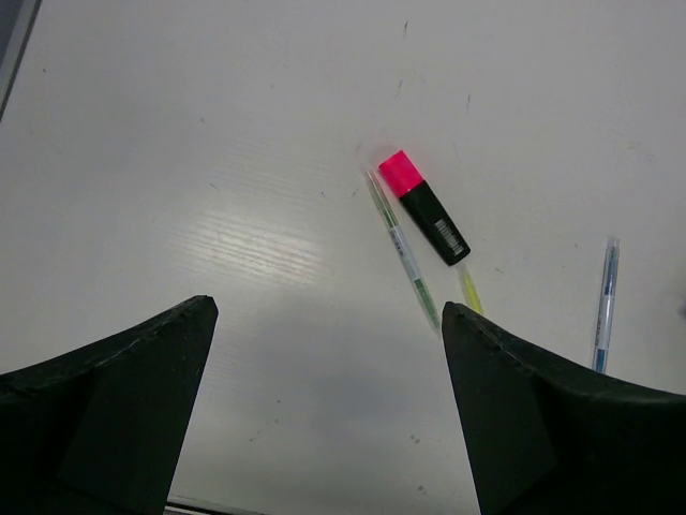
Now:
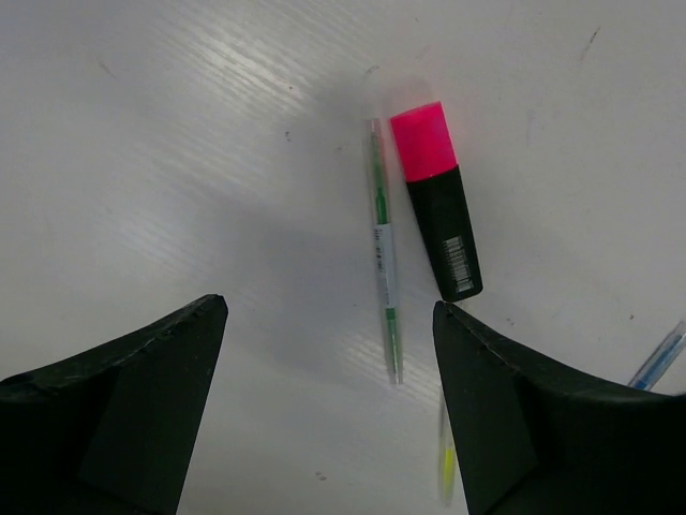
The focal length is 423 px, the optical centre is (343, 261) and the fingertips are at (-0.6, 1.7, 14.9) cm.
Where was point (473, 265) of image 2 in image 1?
[457, 235]
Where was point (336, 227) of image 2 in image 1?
[366, 237]
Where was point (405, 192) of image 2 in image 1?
[399, 204]
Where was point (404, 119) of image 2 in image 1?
[384, 164]
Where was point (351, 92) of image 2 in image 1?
[351, 162]
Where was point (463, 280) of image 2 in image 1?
[455, 246]
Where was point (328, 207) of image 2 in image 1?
[358, 227]
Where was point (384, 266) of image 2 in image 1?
[404, 252]
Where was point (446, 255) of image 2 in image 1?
[439, 233]
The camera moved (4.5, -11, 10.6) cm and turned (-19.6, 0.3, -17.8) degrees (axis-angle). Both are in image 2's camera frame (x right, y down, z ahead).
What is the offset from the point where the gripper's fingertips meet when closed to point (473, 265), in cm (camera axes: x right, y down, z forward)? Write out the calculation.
Same point in image 1: (457, 235)
Lens distortion: small
With the camera's turn undone = (457, 235) rotated by (19.6, -0.3, 17.8) degrees = (488, 123)
Disparity in y = 123 - 265 = -142 px
Pixels from centre = 123 - 261 = -138 px
Depth = (focal length × move down - pixels from centre × move ahead) / disparity = (423 × (-11) - (-138) × 10.6) / (-142) = (-4653 - (-1462.8)) / (-142) = -3190.2 / (-142) = 22.5 cm
Right of the camera = (x - centre x) × depth / focal length = (473 - 343) × 22.5 / 423 = 6.9 cm
Down from the camera = (y - centre y) × depth / focal length = (265 - 261) × 22.5 / 423 = 0.2 cm
From the fingertips = (right, down, depth) - fingertips = (6.9, 0.2, 22.5) - (-0.6, 1.7, 14.9) = (7.5, -1.5, 7.6) cm
Between the fingers? no
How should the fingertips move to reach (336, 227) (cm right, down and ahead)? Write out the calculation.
Same point in image 1: (366, 237)
Lens distortion: small
With the camera's turn undone = (366, 237) rotated by (19.6, -0.3, 17.8) degrees = (396, 94)
Disparity in y = 94 - 227 = -133 px
Pixels from centre = 94 - 261 = -167 px
Depth = (focal length × move down - pixels from centre × move ahead) / disparity = (423 × (-11) - (-167) × 10.6) / (-133) = (-4653 - (-1770.2)) / (-133) = -2882.8 / (-133) = 21.7 cm
Right of the camera = (x - centre x) × depth / focal length = (336 - 343) × 21.7 / 423 = -0.4 cm
Down from the camera = (y - centre y) × depth / focal length = (227 - 261) × 21.7 / 423 = -1.7 cm
From the fingertips = (right, down, depth) - fingertips = (-0.4, -1.7, 21.7) - (-0.6, 1.7, 14.9) = (0.2, -3.4, 6.8) cm
Between the fingers? no
